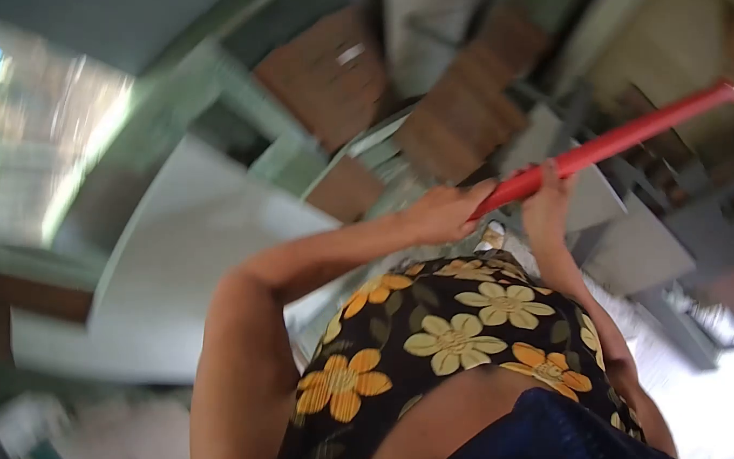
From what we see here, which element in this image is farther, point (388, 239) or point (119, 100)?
point (119, 100)

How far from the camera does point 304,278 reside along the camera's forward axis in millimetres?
369

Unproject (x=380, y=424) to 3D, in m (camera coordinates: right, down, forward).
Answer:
(0.005, 0.119, 0.179)

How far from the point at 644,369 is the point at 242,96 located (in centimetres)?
196.9

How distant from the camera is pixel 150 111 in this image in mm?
744

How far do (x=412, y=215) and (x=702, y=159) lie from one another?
2.822 feet

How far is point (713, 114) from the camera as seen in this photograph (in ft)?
1.440

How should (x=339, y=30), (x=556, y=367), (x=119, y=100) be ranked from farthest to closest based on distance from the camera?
(x=339, y=30), (x=119, y=100), (x=556, y=367)

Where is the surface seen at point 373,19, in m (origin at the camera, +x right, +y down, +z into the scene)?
(0.005, -0.625, 0.855)

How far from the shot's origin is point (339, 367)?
231 mm

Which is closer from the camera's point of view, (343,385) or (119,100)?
(343,385)

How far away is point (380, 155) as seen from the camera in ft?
4.014

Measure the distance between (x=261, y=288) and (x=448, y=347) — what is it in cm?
19.8

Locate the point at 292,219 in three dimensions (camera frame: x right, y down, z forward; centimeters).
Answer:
(-20.0, -2.5, 88.1)

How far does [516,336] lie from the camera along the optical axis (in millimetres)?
242

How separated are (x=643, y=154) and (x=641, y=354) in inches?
36.60

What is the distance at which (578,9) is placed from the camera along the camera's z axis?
24.02 inches

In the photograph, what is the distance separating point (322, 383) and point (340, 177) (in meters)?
0.959

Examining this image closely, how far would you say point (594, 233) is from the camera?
36.53 inches

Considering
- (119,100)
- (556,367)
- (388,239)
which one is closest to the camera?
(556,367)

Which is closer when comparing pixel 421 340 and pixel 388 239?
pixel 421 340

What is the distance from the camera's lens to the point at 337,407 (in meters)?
0.194

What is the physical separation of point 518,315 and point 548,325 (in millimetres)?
29
